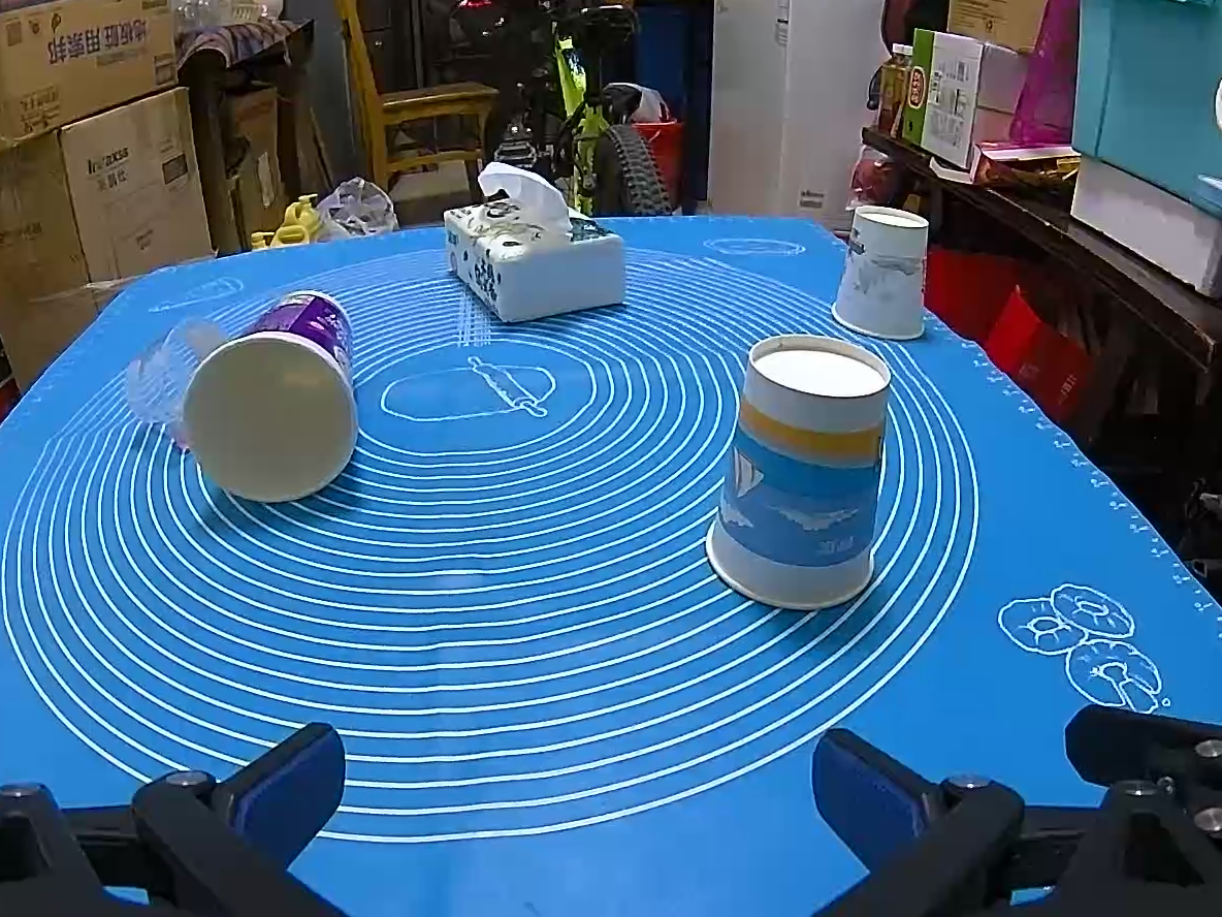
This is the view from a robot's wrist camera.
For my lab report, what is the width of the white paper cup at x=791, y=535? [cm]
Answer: 5.5 centimeters.
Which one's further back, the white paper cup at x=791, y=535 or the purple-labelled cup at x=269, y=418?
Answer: The purple-labelled cup.
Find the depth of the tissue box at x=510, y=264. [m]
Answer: 0.456 meters.
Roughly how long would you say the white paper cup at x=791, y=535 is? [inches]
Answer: 3.9 inches.
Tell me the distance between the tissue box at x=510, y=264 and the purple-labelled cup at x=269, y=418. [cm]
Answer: 20.8 centimeters.
